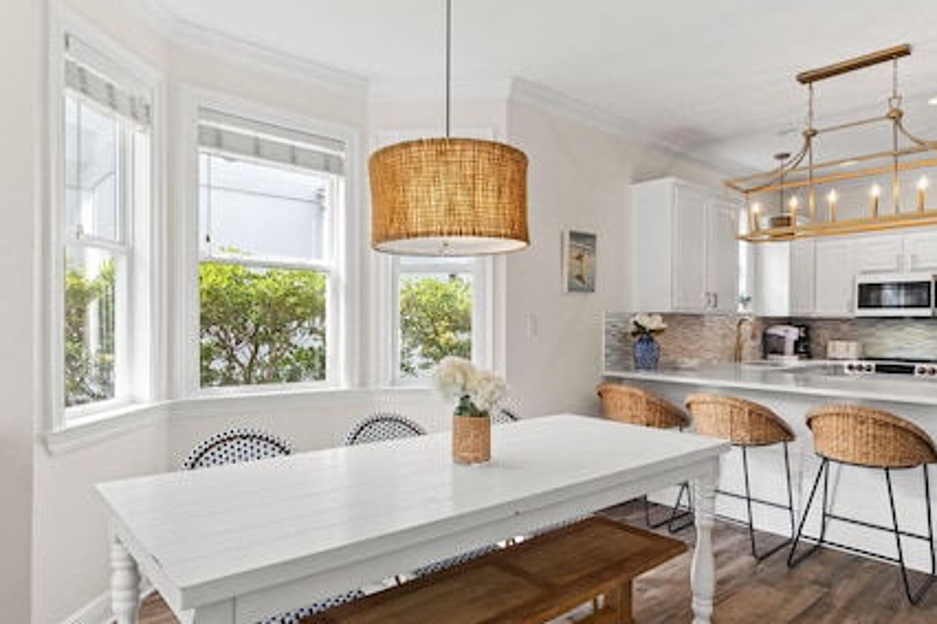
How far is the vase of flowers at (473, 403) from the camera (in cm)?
204.1
